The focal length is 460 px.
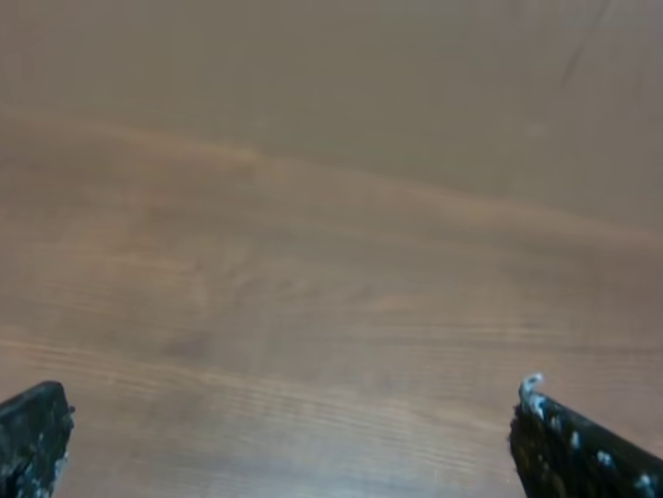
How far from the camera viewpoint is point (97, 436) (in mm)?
309

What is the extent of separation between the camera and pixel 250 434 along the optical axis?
338mm

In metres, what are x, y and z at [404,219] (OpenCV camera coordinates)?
(0.094, -0.038, 0.604)

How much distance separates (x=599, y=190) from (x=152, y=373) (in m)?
0.67

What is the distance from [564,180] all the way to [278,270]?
465mm

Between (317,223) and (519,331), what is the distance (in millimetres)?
252

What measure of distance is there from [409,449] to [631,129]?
1.783ft

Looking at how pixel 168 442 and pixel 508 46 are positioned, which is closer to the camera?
pixel 168 442

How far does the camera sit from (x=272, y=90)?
60.8cm

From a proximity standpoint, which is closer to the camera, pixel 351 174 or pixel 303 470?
pixel 303 470

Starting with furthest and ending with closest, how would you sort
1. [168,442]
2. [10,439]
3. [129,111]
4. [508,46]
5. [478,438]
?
[129,111] > [508,46] > [478,438] > [168,442] > [10,439]

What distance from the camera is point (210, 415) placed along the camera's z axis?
34.2cm

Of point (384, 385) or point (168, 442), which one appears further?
point (384, 385)

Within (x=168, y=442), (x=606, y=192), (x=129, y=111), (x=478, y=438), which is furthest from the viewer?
(x=606, y=192)

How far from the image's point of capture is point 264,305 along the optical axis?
438 millimetres

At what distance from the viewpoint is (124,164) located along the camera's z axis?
0.56 meters

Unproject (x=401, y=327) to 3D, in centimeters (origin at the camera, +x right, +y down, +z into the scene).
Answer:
(6.8, 7.8, 45.7)

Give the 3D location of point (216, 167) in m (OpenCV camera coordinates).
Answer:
(-0.155, -0.109, 0.600)

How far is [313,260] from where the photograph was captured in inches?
19.84

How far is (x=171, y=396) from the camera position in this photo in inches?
13.63

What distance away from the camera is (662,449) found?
41.7 centimetres

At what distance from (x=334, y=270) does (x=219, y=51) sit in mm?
323

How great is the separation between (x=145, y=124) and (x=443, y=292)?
0.47 meters
